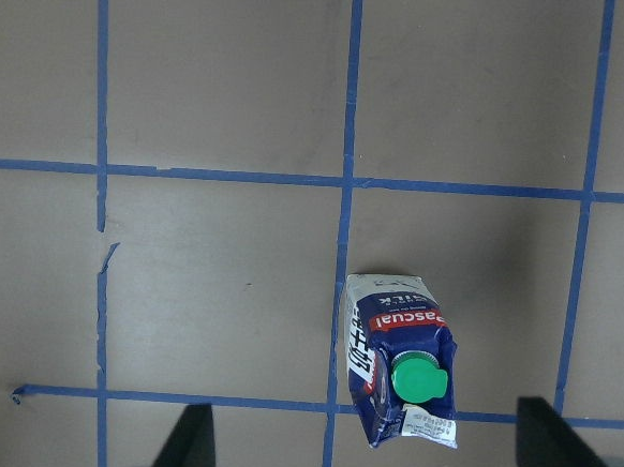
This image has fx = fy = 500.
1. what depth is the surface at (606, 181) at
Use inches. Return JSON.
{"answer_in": 19}
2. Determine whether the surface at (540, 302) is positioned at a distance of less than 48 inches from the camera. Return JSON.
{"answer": true}
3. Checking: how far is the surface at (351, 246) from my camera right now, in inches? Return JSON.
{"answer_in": 20}
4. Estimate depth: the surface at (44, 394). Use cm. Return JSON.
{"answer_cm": 54}
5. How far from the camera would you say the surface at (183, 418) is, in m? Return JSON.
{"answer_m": 0.14}
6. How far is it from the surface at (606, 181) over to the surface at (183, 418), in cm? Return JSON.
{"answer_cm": 48}
